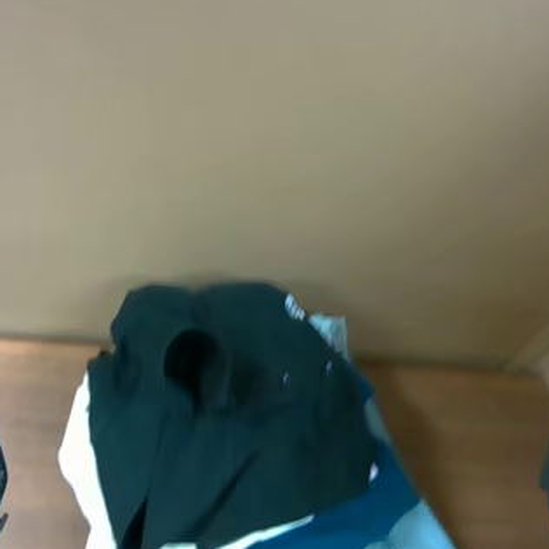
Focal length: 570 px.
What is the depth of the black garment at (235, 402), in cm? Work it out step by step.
Physical size ~ 21.5 cm
Opposite edges: (92, 440), (351, 372)
Apparent size = sqrt((351 - 92)**2 + (440 - 372)**2) = 268 px
Distance from the camera = focal length * physical size / apparent size = 570 * 21.5 / 268 = 45.7 cm
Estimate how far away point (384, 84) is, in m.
0.392
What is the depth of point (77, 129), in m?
0.409
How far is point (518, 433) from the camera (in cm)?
66.8
